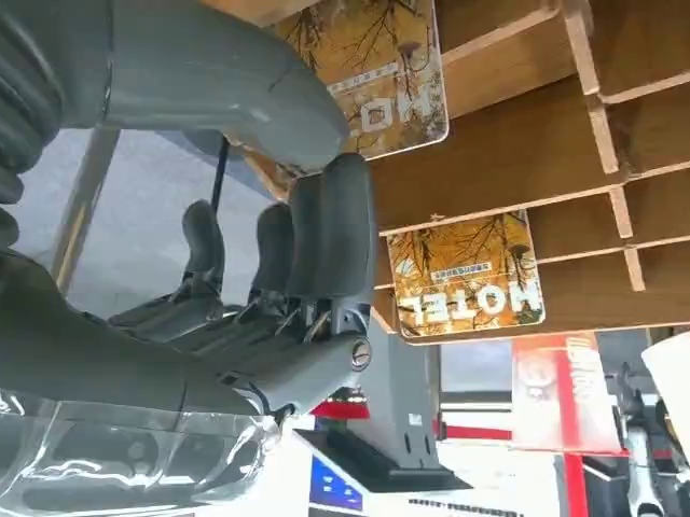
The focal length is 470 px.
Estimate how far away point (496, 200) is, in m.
0.15
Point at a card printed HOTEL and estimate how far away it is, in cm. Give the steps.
Location: (466, 275)
Edges: (394, 291), (537, 266)
Size in pixels = sqrt((537 - 394)**2 + (291 - 266)**2) = 145 px
Actual size ~ 5.5 cm
Depth = focal length * actual size / size in pixels = 470 * 5.5 / 145 = 17.8 cm
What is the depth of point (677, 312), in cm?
15.4
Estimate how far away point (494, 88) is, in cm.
15.7
